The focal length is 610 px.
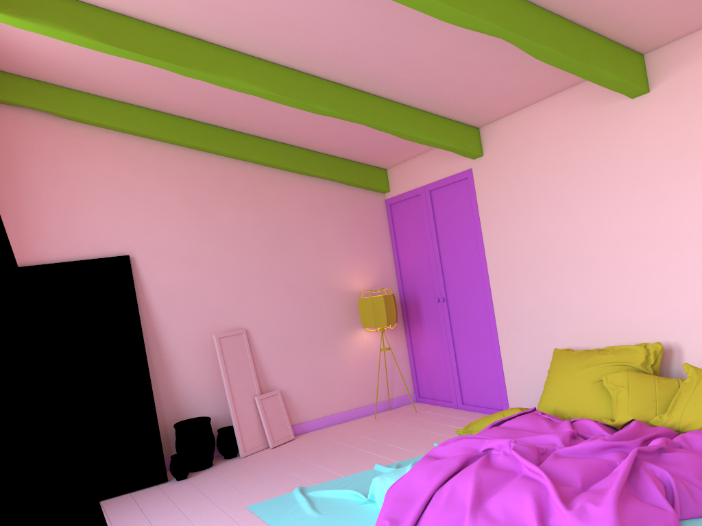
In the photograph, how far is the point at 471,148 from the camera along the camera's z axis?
5990 millimetres

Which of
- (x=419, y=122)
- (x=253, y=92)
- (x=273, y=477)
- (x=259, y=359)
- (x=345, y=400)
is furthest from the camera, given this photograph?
(x=345, y=400)

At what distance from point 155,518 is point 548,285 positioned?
3.85m

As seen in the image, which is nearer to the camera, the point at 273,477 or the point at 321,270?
the point at 273,477

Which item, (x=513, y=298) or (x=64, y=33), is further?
(x=513, y=298)

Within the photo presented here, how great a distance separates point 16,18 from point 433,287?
4760 mm

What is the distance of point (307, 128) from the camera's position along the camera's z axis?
6.42 metres

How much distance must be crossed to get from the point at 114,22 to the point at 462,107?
9.85 ft

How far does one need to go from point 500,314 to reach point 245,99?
129 inches

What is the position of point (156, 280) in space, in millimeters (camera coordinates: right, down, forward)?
(-1996, 107, 6243)

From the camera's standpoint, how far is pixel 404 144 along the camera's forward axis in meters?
6.68

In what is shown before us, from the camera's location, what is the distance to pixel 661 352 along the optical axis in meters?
4.46

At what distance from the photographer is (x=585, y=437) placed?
3991 mm

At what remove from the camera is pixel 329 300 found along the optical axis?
23.5 ft

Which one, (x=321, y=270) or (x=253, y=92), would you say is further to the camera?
(x=321, y=270)

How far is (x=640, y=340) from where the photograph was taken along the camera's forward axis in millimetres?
4770

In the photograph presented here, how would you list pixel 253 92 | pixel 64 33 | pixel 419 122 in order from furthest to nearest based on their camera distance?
pixel 419 122
pixel 253 92
pixel 64 33

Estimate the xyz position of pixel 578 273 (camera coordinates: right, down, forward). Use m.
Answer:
(1.95, 0.03, 5.21)

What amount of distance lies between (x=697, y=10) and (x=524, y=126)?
1808mm

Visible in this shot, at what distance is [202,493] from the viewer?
5203mm

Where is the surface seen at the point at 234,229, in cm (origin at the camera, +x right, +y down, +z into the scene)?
(-128, -45, 670)

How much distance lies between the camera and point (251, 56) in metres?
4.95

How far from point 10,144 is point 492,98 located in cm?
448
